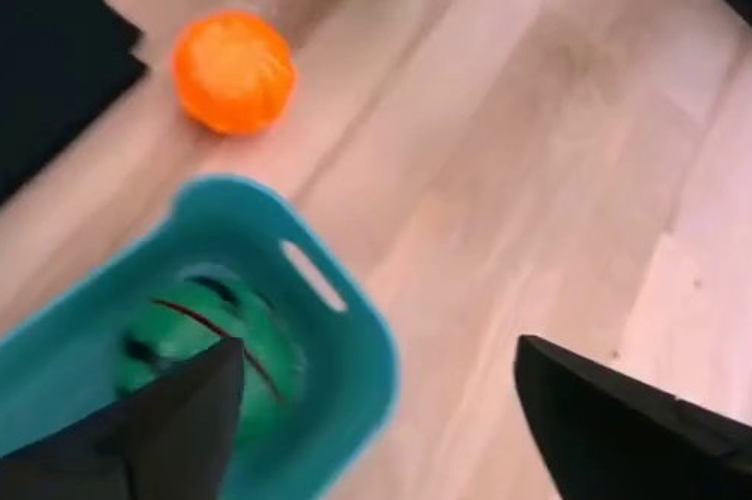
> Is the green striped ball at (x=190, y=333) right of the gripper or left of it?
left
